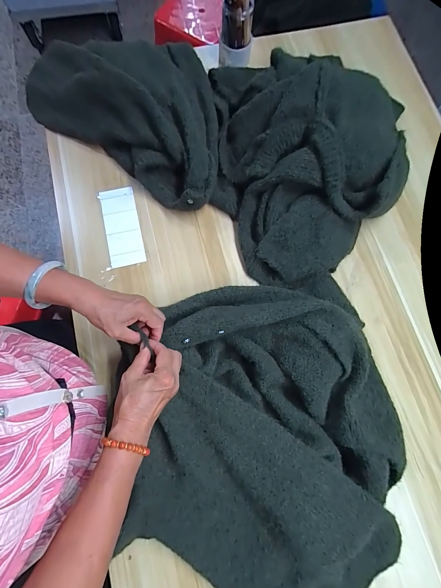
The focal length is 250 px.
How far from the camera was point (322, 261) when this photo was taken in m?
0.488

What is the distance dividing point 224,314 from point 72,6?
2.100m

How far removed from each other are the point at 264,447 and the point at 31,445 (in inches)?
13.00

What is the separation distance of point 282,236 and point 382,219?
0.880ft

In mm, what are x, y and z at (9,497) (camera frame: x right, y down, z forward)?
(-155, 150, 182)

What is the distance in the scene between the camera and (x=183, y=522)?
41.7 centimetres

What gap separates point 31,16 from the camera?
1329mm

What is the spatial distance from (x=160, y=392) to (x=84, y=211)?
45.3 centimetres

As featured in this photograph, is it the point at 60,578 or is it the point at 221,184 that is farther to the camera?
the point at 221,184

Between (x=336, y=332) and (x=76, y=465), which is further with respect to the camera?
(x=336, y=332)

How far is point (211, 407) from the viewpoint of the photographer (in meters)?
0.414

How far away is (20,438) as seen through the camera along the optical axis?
0.693 ft

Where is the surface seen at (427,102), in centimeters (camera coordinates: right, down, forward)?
(51.3, -47.5, 61.2)

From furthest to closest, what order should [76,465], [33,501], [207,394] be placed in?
[207,394]
[76,465]
[33,501]

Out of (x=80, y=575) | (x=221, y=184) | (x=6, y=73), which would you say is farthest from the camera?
(x=6, y=73)

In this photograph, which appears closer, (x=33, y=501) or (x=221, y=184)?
(x=33, y=501)

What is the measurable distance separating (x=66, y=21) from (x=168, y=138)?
177.7cm

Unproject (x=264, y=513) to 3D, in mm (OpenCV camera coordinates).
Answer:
(73, 363, 408)

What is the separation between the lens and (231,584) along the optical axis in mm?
399

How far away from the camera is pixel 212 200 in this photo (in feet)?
1.829

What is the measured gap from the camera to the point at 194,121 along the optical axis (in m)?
0.516

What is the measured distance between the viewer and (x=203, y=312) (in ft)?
1.489

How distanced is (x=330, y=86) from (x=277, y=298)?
406 millimetres
